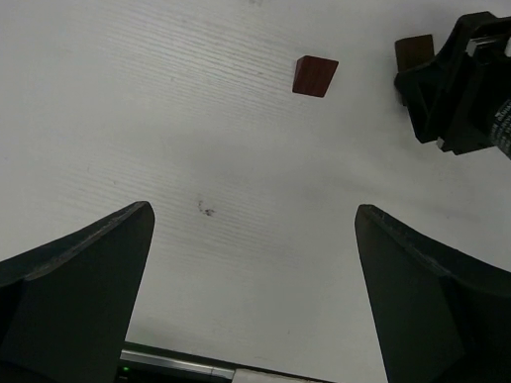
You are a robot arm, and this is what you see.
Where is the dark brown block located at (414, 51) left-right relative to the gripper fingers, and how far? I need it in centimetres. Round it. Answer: Right 13 cm.
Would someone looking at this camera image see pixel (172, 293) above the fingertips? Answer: No.
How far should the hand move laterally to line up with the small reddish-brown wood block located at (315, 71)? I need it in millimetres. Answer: Right 44 mm.
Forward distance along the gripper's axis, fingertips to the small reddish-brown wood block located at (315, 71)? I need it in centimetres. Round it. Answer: 18 cm.
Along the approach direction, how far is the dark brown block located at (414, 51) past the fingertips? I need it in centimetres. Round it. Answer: 21 cm.
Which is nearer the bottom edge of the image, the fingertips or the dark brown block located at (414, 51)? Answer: The fingertips.
